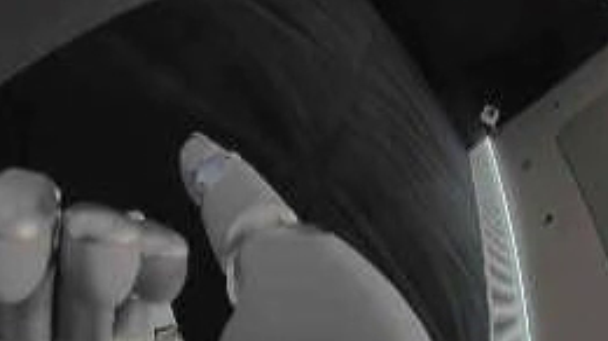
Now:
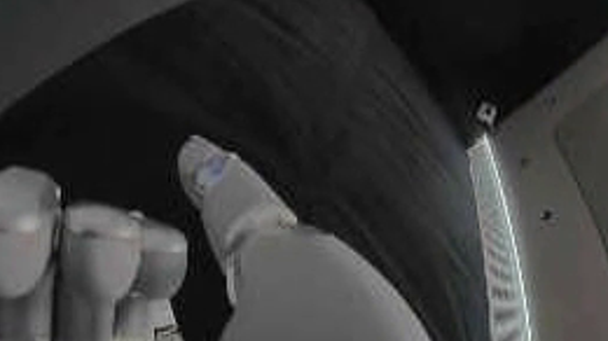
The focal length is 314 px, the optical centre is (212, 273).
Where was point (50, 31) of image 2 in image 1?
[49, 5]
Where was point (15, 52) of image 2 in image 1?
[13, 24]
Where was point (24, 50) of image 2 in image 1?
[22, 22]
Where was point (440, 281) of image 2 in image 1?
[440, 280]
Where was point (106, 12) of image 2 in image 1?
out of view
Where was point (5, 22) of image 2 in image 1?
out of view
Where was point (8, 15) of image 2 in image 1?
out of view
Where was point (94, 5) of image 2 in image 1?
out of view
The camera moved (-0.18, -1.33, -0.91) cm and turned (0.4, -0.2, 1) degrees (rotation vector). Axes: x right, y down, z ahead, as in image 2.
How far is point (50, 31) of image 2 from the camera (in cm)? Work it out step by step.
In image 1: (49, 5)
Lens distortion: too large to triangulate
Depth ≈ 24.6 cm
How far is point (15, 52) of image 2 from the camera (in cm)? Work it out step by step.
In image 1: (13, 24)
Lens distortion: too large to triangulate
Depth ≈ 22.1 cm
